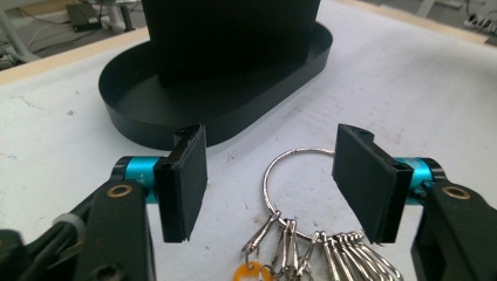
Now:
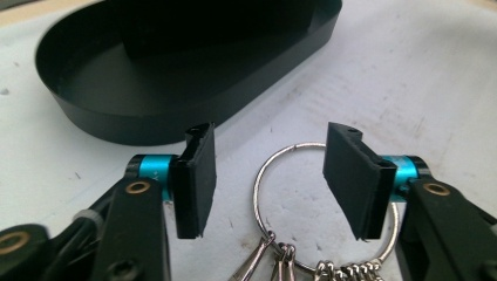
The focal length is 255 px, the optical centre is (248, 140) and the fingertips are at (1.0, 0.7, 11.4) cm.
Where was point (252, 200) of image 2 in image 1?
[262, 190]
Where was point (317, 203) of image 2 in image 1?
[313, 192]
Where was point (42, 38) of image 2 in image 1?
[103, 70]
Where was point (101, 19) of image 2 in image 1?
[142, 56]
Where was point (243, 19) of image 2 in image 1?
[252, 53]
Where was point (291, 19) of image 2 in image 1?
[291, 52]
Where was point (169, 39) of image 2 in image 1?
[193, 71]
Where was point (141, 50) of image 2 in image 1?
[172, 80]
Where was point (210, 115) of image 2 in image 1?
[227, 126]
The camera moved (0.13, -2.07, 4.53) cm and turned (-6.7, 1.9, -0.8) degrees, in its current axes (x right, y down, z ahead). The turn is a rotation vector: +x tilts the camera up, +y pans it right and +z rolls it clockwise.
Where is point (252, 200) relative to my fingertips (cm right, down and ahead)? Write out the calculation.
Same point in image 1: (262, 190)
Lens distortion: small
Corrected for the turn = (262, 190) rotated by (6.7, -1.9, 0.8) degrees = (253, 160)
Parallax in y = 160 - 200 = -40 px
Pixels from centre = 160 - 140 = 20 px
Depth = (focal length · move down - pixels from centre · move ahead) / parallax = (255 · (-2.07) - 20 · 4.53) / (-40) = (-527.85 - 90.6) / (-40) = -618.45 / (-40) = 15.5 cm
Right of the camera = (x - centre x) · depth / focal length = (252 - 248) · 15.5 / 255 = 0.2 cm
Down from the camera = (y - centre y) · depth / focal length = (200 - 140) · 15.5 / 255 = 3.6 cm
Offset = (right, down, depth) - fingertips = (0.2, 3.6, 15.5) - (1.0, 0.7, 11.4) = (-0.8, 2.9, 4.1) cm
Between the fingers? no
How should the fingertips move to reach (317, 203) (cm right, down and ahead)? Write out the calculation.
Same point in image 1: (313, 192)
Lens distortion: small
Corrected for the turn = (313, 192) rotated by (6.7, -1.9, 0.8) degrees = (303, 162)
Parallax in y = 162 - 203 = -41 px
Pixels from centre = 162 - 140 = 22 px
Depth = (focal length · move down - pixels from centre · move ahead) / parallax = (255 · (-2.07) - 22 · 4.53) / (-41) = (-527.85 - 99.66) / (-41) = -627.51 / (-41) = 15.3 cm
Right of the camera = (x - centre x) · depth / focal length = (317 - 248) · 15.3 / 255 = 4.1 cm
Down from the camera = (y - centre y) · depth / focal length = (203 - 140) · 15.3 / 255 = 3.8 cm
Offset = (right, down, depth) - fingertips = (4.1, 3.8, 15.3) - (1.0, 0.7, 11.4) = (3.1, 3.1, 3.9) cm
Between the fingers? no
